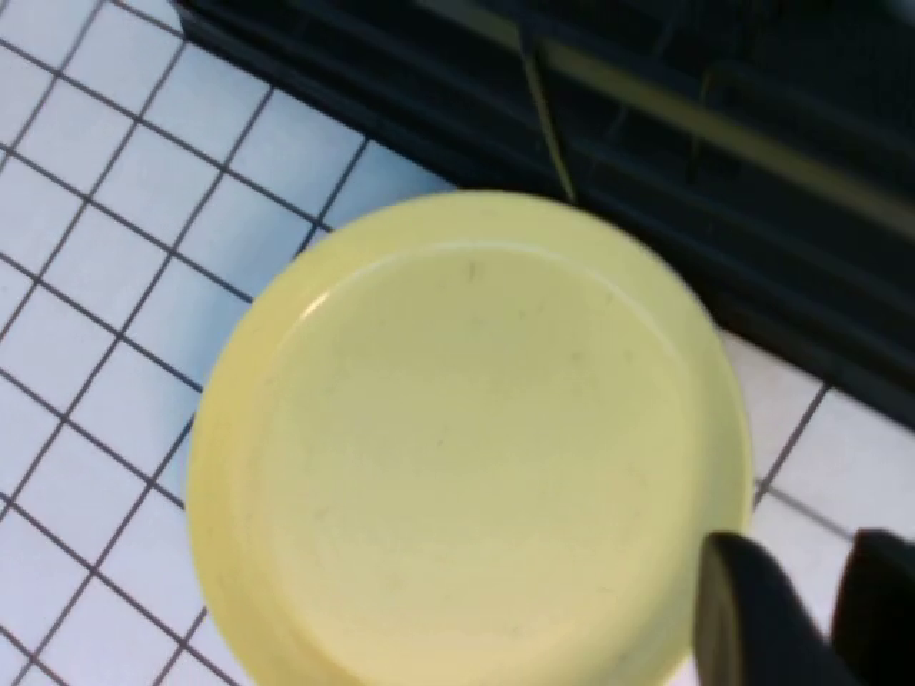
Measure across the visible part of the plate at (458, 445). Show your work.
Real size ≈ 20.8 cm
Opposite edges: (193, 438), (749, 438)
Size in the image = 749 - 193 = 556 px
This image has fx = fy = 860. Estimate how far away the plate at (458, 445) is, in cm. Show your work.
Depth = focal length × real size / size in the image = 860 × 20.8 / 556 = 32.2 cm
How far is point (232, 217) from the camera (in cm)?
39.5
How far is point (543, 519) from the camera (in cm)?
31.6
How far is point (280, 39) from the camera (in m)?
0.372
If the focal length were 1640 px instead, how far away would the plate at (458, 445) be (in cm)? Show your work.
Depth = focal length × real size / size in the image = 1640 × 20.8 / 556 = 61.4 cm
